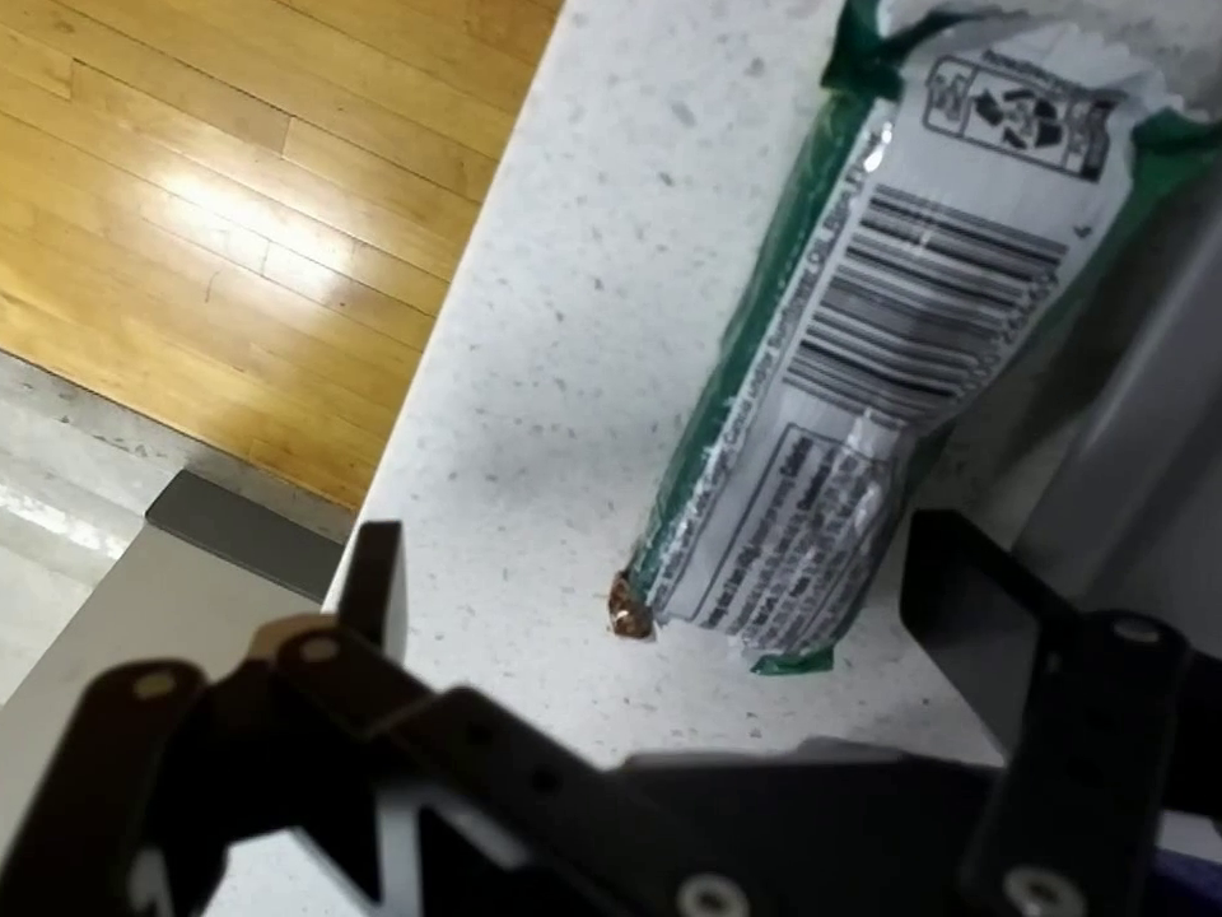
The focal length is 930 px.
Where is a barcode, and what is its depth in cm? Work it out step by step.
Location: (945, 275)
Edges: (879, 422), (970, 214)
Apparent size = sqrt((970 - 879)^2 + (422 - 214)^2) = 227 px
True size: about 3.1 cm
Distance from the camera = focal length * true size / apparent size = 930 * 3.1 / 227 = 12.7 cm
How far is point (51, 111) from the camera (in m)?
1.173
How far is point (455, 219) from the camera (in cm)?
113.3
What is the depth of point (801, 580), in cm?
15.8
